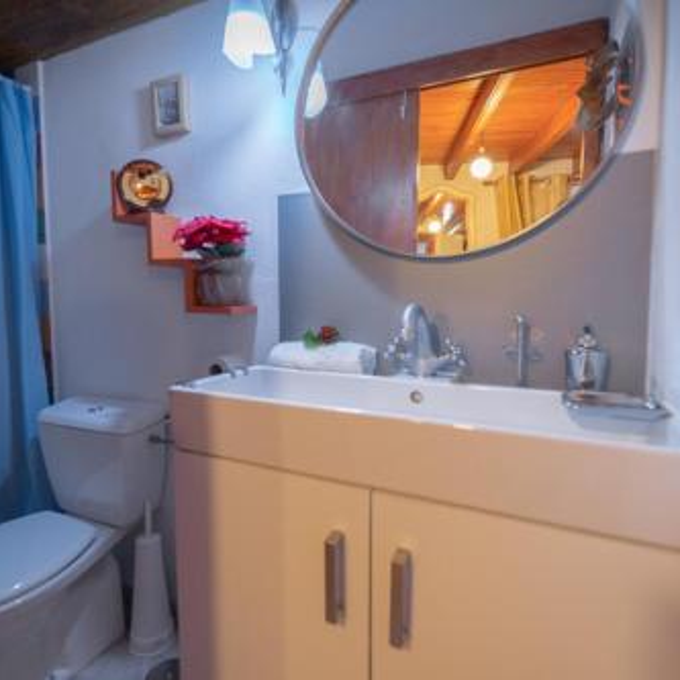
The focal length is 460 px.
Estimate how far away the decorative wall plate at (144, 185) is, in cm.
141.5
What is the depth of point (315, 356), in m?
1.14
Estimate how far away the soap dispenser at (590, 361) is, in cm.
93.1
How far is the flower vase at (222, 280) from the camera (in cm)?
127.9
